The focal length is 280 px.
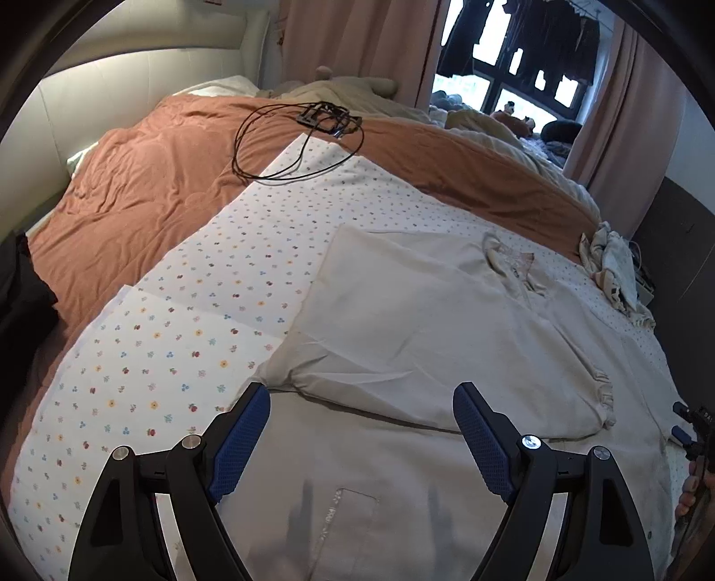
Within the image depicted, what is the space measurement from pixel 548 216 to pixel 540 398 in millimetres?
635

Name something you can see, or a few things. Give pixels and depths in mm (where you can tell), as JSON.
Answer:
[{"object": "ruffled cuff", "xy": [601, 393]}, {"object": "large pale grey-beige garment", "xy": [402, 322], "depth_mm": 296}, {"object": "orange duvet", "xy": [157, 179], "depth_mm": 390}, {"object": "floral sheet", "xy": [188, 313], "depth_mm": 244}]

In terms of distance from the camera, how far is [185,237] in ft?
1.099

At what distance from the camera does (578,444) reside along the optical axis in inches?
8.60

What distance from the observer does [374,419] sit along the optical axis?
210 mm

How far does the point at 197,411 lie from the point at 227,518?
8.9 centimetres

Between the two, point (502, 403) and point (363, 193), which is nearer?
point (502, 403)

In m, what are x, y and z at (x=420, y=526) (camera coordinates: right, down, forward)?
(0.044, 0.155, 0.149)

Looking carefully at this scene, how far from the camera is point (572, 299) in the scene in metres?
0.430

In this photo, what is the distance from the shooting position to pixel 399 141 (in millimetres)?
576

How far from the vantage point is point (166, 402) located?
177 mm

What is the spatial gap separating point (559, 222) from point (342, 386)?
81.7cm

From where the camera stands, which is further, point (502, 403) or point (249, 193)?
point (249, 193)

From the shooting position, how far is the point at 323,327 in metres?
0.262

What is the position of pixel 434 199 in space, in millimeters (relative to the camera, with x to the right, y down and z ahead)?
(177, -259, 590)

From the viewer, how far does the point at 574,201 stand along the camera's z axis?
0.628 metres

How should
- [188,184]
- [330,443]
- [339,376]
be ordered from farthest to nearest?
1. [188,184]
2. [339,376]
3. [330,443]

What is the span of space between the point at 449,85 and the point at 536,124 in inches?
32.39
